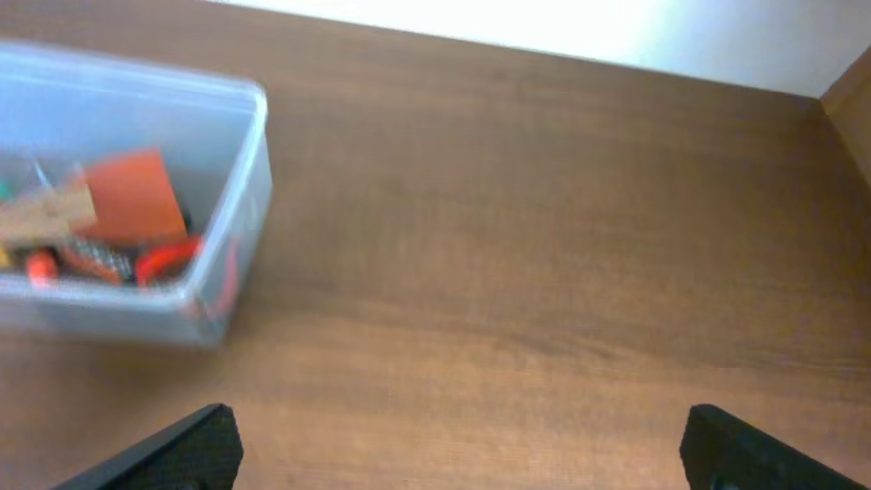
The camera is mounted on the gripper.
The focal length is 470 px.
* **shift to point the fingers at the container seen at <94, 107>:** Left: 0.288 metres, up: 0.028 metres
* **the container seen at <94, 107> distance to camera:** 0.365 metres
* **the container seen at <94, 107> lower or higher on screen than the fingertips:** Higher
